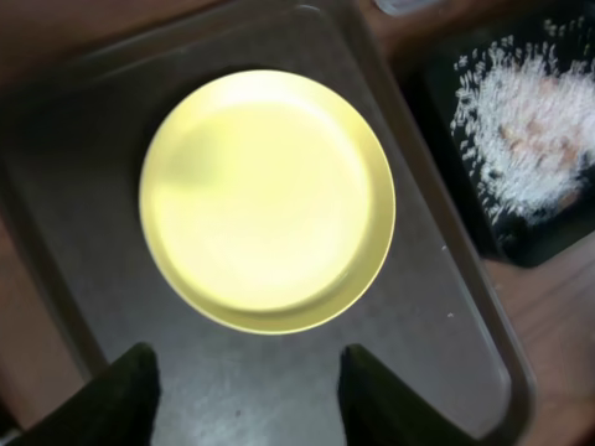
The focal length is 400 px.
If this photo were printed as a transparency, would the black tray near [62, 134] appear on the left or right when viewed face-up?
Left
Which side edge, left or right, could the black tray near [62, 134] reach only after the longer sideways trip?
Right
